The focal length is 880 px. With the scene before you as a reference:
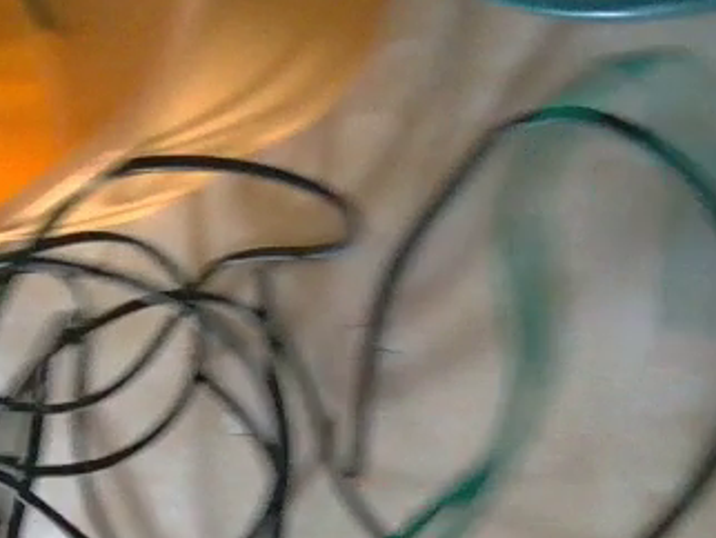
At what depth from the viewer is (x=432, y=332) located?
7.67 inches

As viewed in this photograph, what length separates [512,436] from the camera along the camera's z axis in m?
0.183

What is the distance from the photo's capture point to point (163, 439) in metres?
0.254

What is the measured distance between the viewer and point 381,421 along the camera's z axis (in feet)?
0.671

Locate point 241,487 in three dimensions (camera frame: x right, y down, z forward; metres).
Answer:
(-0.032, 0.060, 0.235)

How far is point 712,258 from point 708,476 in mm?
39

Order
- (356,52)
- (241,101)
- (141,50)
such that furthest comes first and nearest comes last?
(141,50) → (356,52) → (241,101)

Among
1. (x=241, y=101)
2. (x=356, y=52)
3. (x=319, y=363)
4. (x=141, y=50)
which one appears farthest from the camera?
(x=141, y=50)

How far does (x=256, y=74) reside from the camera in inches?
6.44

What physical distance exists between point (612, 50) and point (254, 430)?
0.422 ft

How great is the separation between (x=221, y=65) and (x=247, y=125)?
3.8 centimetres

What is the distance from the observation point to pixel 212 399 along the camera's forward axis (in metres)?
0.240

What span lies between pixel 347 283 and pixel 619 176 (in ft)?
0.226

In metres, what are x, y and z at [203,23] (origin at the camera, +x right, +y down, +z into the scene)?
(-0.025, -0.039, 0.142)

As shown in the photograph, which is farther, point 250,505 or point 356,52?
point 250,505

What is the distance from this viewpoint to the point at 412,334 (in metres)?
0.198

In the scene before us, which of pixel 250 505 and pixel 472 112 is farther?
pixel 250 505

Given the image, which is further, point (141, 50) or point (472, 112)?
point (141, 50)

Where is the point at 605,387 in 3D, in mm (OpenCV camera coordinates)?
(48, 23, 170)

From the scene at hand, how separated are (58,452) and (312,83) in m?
0.172

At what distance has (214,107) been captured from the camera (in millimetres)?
167

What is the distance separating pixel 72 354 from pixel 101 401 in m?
0.021

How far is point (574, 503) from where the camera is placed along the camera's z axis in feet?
0.574
